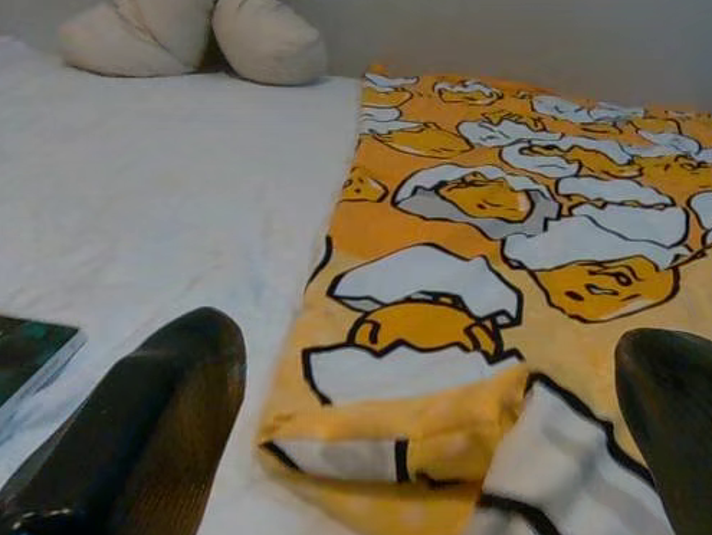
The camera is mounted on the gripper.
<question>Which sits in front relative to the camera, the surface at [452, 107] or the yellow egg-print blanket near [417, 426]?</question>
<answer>The yellow egg-print blanket near [417, 426].</answer>
